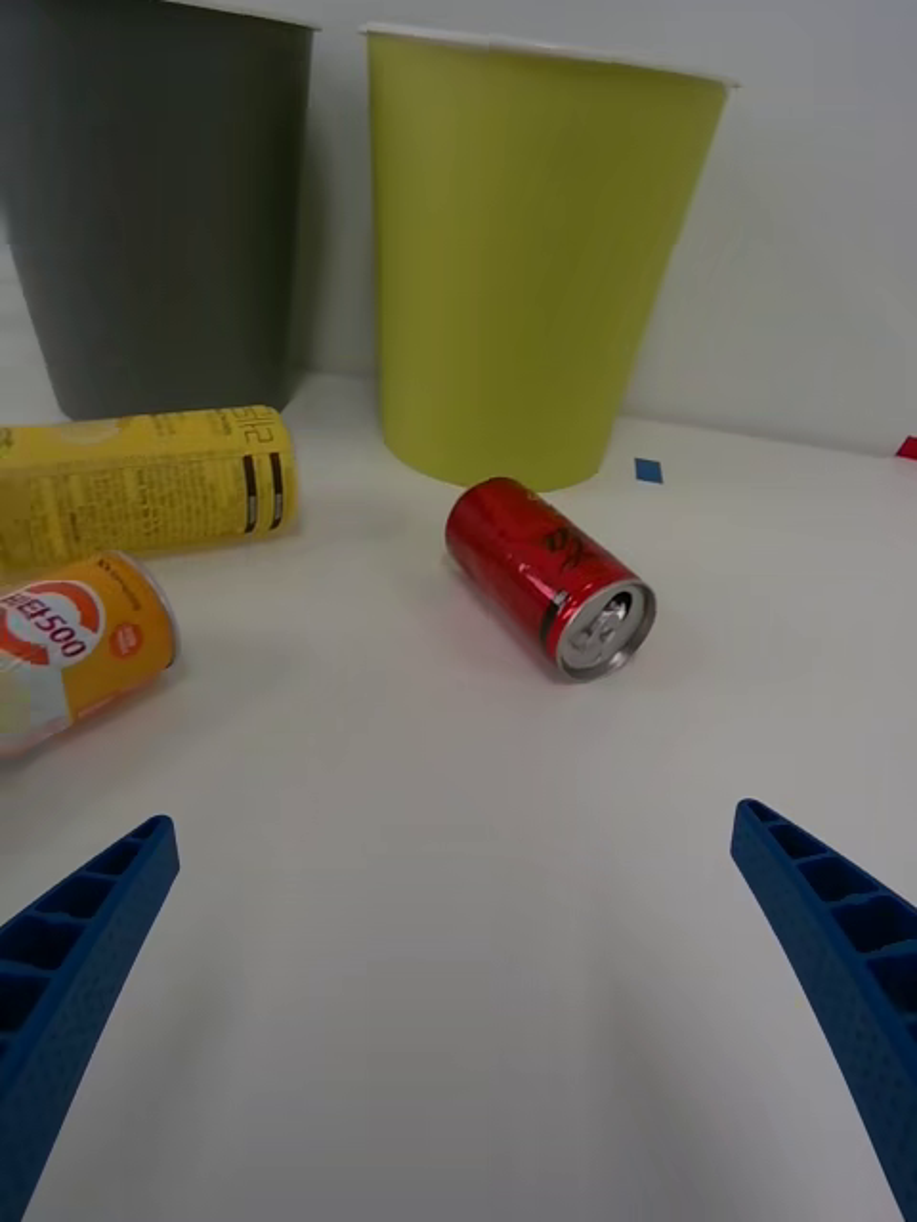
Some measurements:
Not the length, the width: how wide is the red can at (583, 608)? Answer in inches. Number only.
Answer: 2.0
